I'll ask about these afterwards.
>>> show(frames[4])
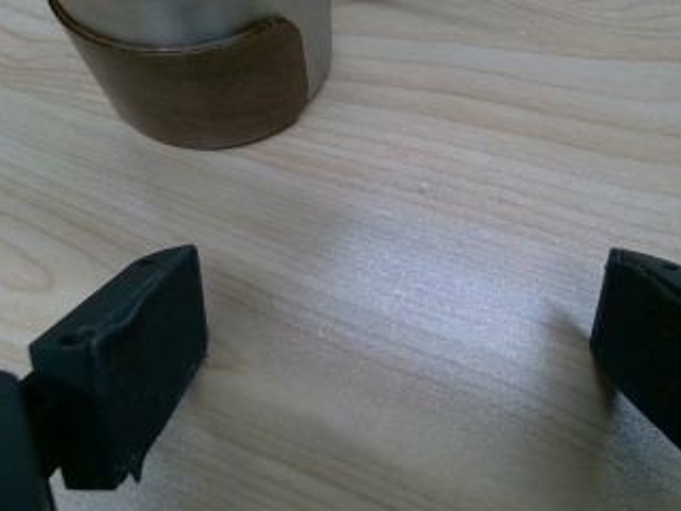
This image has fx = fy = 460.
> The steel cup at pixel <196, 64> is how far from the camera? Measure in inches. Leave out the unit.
4.0
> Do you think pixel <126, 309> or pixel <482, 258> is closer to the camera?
pixel <126, 309>
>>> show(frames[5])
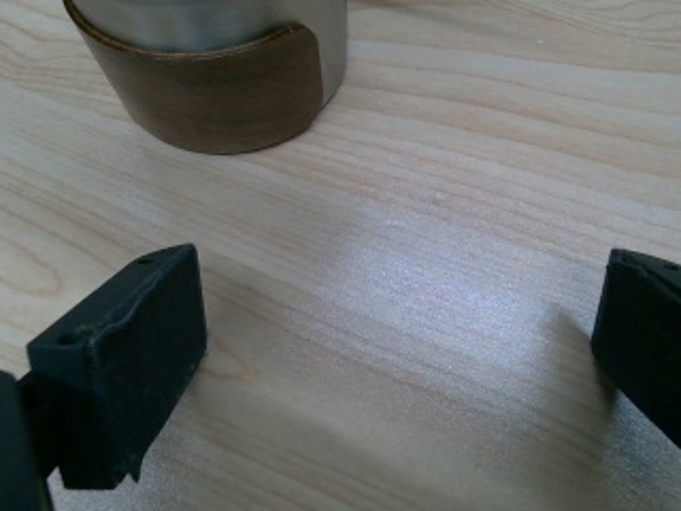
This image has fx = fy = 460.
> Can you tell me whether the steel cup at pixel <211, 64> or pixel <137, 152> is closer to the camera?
steel cup at pixel <211, 64>
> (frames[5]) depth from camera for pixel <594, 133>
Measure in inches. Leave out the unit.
4.9
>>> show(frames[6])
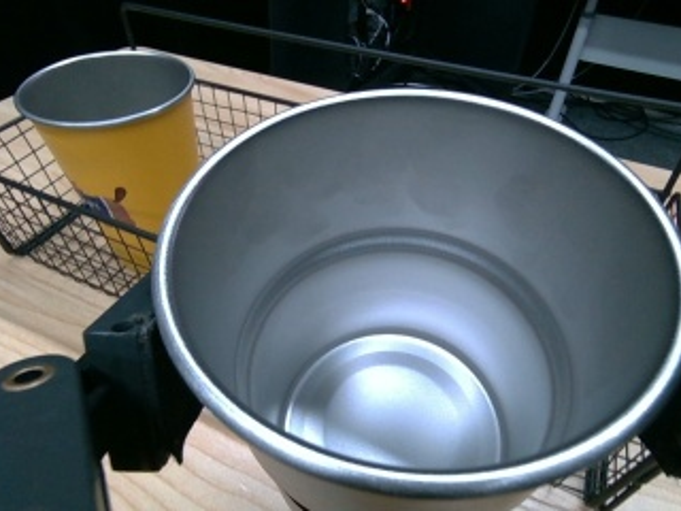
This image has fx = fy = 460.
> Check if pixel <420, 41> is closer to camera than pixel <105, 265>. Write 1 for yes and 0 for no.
0
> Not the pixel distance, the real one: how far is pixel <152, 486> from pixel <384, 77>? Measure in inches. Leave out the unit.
69.3
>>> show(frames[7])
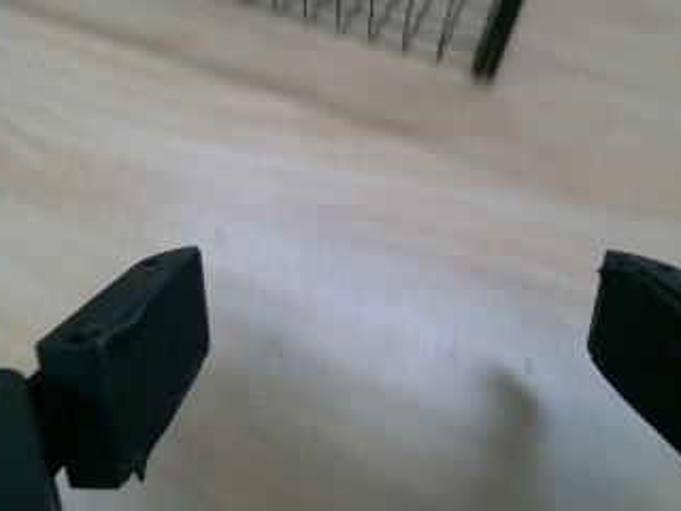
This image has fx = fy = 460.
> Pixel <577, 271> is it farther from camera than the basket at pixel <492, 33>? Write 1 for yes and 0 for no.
0
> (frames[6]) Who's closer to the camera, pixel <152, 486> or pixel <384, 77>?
pixel <152, 486>
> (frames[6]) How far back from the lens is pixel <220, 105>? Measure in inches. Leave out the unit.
18.2
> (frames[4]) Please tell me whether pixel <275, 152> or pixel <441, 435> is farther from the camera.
pixel <275, 152>
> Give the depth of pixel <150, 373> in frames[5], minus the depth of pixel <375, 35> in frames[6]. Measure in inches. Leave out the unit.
-66.7
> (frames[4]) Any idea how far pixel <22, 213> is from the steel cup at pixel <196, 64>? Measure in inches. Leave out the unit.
2.4
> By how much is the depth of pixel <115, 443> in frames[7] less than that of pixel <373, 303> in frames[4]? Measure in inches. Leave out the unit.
1.6
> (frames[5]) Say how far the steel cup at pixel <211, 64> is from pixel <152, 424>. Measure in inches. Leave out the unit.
2.8
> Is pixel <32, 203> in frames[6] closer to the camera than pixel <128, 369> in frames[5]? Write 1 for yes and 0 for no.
0
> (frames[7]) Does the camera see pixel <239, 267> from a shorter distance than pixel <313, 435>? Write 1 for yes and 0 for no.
0
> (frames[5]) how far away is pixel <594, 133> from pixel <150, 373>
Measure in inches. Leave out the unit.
4.8
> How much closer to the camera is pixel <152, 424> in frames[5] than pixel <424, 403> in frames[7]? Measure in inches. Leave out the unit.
1.5
